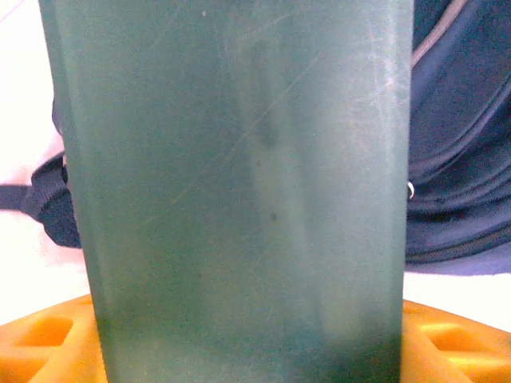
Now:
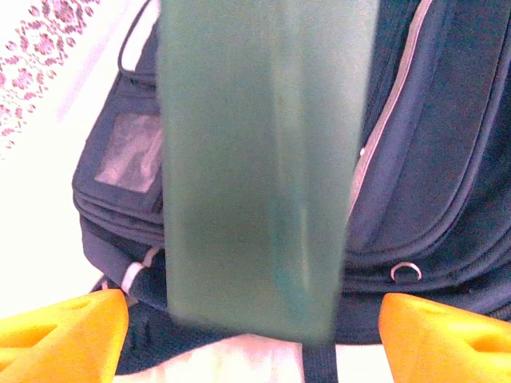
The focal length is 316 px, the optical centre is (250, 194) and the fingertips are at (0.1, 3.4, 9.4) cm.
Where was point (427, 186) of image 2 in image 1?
[449, 113]
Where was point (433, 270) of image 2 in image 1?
[424, 193]
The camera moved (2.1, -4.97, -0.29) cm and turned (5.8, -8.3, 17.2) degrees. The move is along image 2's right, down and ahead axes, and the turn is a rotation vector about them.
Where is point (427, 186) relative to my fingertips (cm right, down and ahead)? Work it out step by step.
In image 1: (449, 113)
Lens distortion: small
Without the rotation = (449, 113) rotated by (-5.8, 8.3, -17.2) degrees = (479, 74)
Disparity in y = 74 - 186 = -112 px
Pixels from centre = 74 - 194 = -120 px
Depth = (focal length * move down - pixels from centre * move ahead) / disparity = (316 * (-4.97) - (-120) * (-0.29)) / (-112) = (-1570.52 - 34.8) / (-112) = -1605.32 / (-112) = 14.3 cm
Right of the camera = (x - centre x) * depth / focal length = (427 - 250) * 14.3 / 316 = 8.0 cm
Down from the camera = (y - centre y) * depth / focal length = (186 - 194) * 14.3 / 316 = -0.4 cm
Offset = (right, down, depth) - fingertips = (8.0, -0.4, 14.3) - (0.1, 3.4, 9.4) = (7.9, -3.8, 4.9) cm
Would the fingertips close on that exact spot? no
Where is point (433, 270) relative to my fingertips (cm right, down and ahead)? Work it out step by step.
In image 1: (424, 193)
Lens distortion: small
Without the rotation = (424, 193) rotated by (-5.8, 8.3, -17.2) degrees = (484, 162)
Disparity in y = 162 - 270 = -108 px
Pixels from centre = 162 - 194 = -32 px
Depth = (focal length * move down - pixels from centre * move ahead) / disparity = (316 * (-4.97) - (-32) * (-0.29)) / (-108) = (-1570.52 - 9.28) / (-108) = -1579.8 / (-108) = 14.6 cm
Right of the camera ~ 8.6 cm
Down from the camera ~ 3.6 cm
Offset = (right, down, depth) - fingertips = (8.6, 3.6, 14.6) - (0.1, 3.4, 9.4) = (8.5, 0.2, 5.2) cm
Would the fingertips close on that exact spot? no
